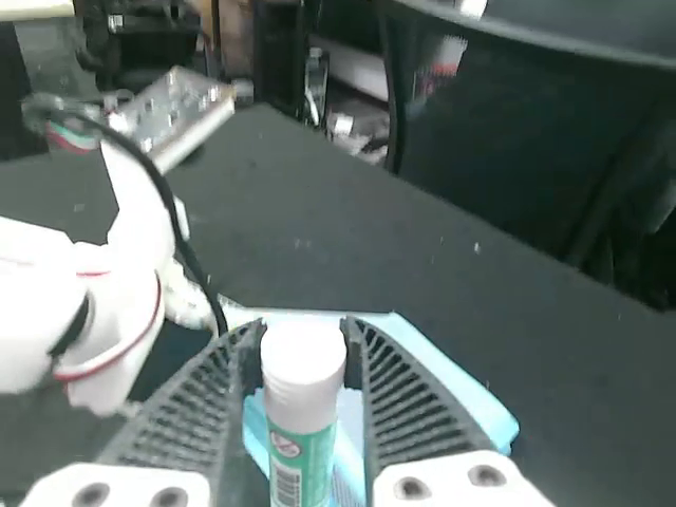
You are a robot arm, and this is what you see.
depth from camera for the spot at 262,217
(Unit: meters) The depth is 0.488 m.
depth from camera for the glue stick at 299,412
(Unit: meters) The depth is 0.117 m.
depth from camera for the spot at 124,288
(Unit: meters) The depth is 0.144 m.
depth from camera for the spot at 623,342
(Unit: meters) The depth is 0.395 m.
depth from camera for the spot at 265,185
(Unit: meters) The depth is 0.534 m.
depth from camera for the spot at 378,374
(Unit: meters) The depth is 0.104 m.
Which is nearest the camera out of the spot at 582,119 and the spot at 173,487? The spot at 173,487 is nearer the lens.
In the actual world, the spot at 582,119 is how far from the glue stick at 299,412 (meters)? About 0.570 m, straight-line.
